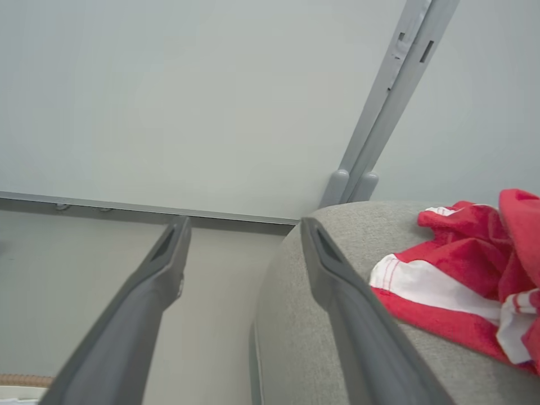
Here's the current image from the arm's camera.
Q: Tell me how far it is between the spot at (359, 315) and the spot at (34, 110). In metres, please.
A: about 0.628 meters
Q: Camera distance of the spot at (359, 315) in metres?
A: about 0.071 meters
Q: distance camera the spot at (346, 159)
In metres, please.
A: about 0.601 meters
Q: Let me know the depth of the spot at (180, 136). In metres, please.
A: about 0.523 meters
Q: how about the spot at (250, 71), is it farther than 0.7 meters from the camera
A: no
